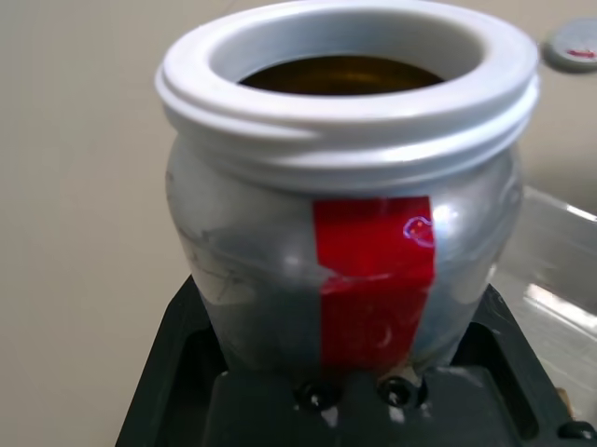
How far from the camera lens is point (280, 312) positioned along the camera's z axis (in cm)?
6.3

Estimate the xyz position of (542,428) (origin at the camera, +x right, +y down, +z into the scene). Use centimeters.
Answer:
(4.0, 3.4, 6.0)

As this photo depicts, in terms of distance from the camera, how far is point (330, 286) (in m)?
0.057

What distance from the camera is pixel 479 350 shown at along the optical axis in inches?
3.15

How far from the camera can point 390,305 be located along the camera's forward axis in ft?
0.198

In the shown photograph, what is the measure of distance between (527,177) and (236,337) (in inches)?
10.21

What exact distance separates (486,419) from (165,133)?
0.350m

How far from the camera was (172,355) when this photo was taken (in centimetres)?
7.7

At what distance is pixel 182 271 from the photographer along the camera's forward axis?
269mm

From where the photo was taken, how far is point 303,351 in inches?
2.66

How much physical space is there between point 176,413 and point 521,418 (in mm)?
64

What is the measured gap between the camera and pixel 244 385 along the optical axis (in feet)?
0.207

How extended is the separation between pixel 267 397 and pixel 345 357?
0.62 inches

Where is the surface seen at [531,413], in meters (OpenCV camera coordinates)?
(0.040, 0.033, 0.063)

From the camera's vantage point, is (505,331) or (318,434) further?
(505,331)

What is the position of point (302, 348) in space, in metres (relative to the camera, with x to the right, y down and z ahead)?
(0.001, 0.022, 0.067)

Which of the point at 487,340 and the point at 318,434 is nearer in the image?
the point at 318,434

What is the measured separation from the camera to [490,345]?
0.252 ft
